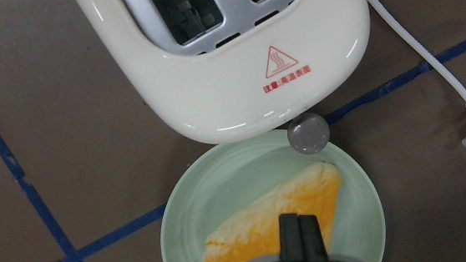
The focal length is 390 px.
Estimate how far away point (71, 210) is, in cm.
35.0
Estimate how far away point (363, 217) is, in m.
0.358
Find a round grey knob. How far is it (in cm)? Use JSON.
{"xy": [306, 133], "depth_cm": 21.9}
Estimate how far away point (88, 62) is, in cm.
33.6
